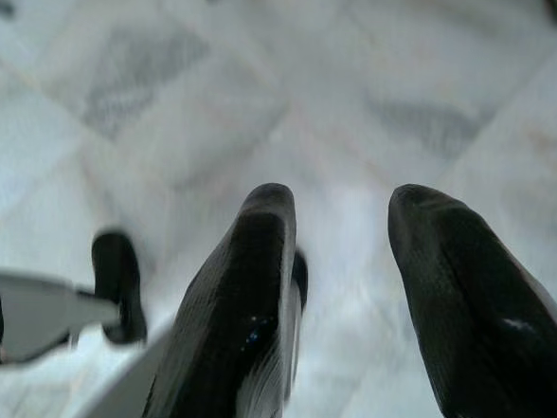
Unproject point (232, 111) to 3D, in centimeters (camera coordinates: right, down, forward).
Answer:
(-8.0, -17.1, 66.5)

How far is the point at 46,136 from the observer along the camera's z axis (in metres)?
0.677

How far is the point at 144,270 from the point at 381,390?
0.436 metres

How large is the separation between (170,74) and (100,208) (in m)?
0.264

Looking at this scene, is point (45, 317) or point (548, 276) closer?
point (45, 317)

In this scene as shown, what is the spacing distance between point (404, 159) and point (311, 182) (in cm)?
16.2

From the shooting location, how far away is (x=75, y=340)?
1.512 feet

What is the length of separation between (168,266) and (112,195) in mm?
157

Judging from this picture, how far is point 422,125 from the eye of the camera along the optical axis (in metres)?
0.648

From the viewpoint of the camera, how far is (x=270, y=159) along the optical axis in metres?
0.654

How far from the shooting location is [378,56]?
66.5cm

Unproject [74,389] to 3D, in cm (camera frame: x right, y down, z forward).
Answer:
(-33.9, 29.9, 64.5)

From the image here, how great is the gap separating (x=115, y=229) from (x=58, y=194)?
0.120m

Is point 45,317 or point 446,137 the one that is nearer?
point 45,317

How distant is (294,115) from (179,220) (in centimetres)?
26.7

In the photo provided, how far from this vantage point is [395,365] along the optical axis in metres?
0.619

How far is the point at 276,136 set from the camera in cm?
65.7

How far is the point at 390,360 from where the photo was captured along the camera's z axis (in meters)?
0.620

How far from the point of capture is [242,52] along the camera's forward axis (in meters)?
0.673

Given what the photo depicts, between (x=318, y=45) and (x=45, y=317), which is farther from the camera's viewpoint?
(x=318, y=45)

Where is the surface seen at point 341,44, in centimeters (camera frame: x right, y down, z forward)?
(11.2, -29.3, 66.8)
